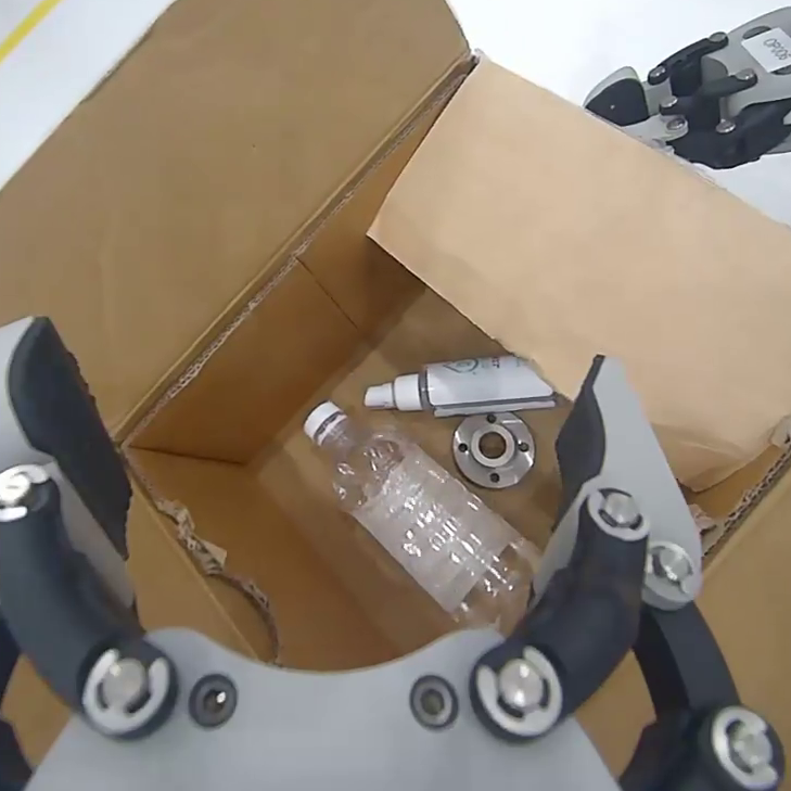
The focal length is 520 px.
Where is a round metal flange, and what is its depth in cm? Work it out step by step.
Location: (495, 448)
Endpoints: (454, 450), (534, 450)
Size in pixels = 534 − 454 = 80 px
True size ≈ 5.3 cm
Distance = focal length × true size / size in pixels = 520 × 5.3 / 80 = 34.5 cm
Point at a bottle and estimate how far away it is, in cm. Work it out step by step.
Location: (442, 535)
Endpoints: (385, 548), (452, 475)
Size in pixels = √((452 − 385)² + (548 − 475)²) = 99 px
True size ≈ 6.6 cm
Distance = focal length × true size / size in pixels = 520 × 6.6 / 99 = 34.7 cm
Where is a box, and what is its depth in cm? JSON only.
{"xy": [191, 225], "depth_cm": 26.4}
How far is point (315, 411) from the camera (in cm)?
39.5
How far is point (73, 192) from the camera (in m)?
0.231
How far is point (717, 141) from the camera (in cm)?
24.3
